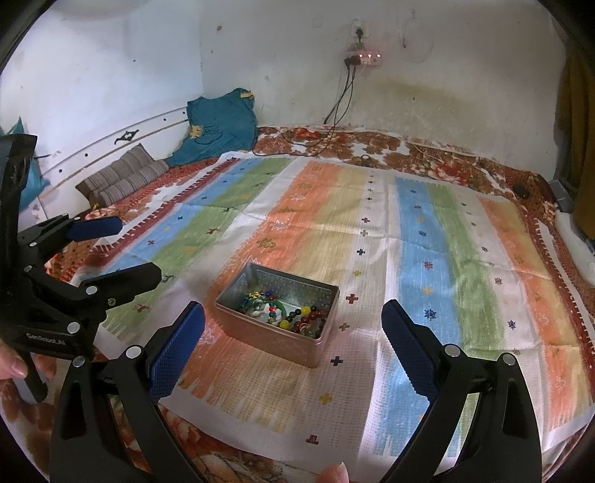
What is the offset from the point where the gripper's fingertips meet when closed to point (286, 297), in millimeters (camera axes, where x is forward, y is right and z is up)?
(215, -17, -47)

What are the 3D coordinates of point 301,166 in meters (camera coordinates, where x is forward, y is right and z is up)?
(0.780, 0.016, 0.271)

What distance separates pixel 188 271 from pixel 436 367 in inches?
16.56

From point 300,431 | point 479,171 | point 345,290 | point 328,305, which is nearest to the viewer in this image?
point 300,431

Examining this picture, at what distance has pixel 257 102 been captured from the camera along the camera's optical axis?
43.43 inches

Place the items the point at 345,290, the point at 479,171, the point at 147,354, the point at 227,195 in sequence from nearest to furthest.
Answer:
1. the point at 147,354
2. the point at 345,290
3. the point at 227,195
4. the point at 479,171

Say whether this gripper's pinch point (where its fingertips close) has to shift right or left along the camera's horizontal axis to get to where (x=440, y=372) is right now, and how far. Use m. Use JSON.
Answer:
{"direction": "right", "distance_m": 0.049}

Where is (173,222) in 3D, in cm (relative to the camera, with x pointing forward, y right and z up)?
(54.1, -32.8, 5.5)

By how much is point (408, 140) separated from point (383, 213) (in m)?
0.618

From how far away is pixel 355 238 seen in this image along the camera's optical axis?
46.9 cm

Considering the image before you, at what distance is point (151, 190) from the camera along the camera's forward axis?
71.6cm

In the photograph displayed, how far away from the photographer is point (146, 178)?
758 millimetres

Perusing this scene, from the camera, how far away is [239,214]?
55.3 cm

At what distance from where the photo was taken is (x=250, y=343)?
0.286 metres

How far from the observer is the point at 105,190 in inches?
24.44

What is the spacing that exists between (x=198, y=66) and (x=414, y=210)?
4.803 ft

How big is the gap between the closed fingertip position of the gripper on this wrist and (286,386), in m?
0.176

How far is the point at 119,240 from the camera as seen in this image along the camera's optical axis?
0.476 m

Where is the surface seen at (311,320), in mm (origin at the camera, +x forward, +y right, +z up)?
(318, 21, -112)

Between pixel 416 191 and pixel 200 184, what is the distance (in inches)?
28.34

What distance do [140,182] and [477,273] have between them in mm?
1113

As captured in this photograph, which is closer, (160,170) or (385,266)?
(385,266)

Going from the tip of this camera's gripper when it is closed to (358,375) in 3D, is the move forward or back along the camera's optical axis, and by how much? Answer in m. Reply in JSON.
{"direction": "forward", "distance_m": 0.110}

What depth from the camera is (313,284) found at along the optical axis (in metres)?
0.308

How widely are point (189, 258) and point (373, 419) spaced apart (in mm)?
420

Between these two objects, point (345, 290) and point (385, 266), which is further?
point (385, 266)

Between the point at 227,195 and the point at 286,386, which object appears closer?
the point at 286,386
